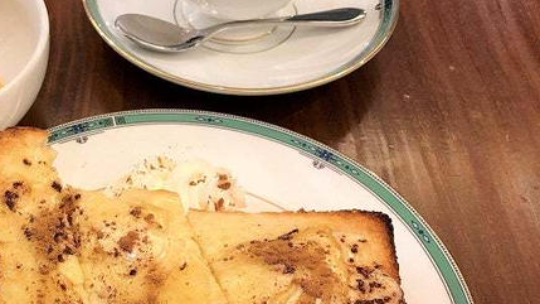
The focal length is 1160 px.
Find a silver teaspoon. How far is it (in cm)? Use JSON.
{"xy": [195, 35], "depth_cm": 48.8}
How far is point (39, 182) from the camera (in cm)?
42.1
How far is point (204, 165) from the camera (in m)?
0.45
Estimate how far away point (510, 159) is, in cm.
47.5
